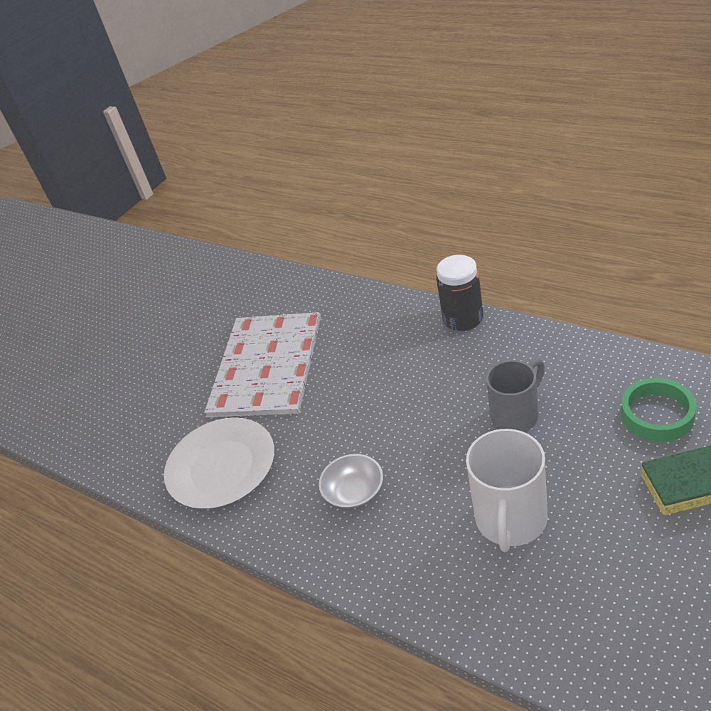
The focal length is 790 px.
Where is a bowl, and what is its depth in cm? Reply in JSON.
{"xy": [350, 480], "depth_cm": 107.6}
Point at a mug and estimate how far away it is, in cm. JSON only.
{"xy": [515, 404], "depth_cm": 104.3}
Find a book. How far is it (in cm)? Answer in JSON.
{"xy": [264, 366], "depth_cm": 126.7}
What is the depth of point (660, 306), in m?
2.242
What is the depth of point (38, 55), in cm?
273.2
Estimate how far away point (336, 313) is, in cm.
134.5
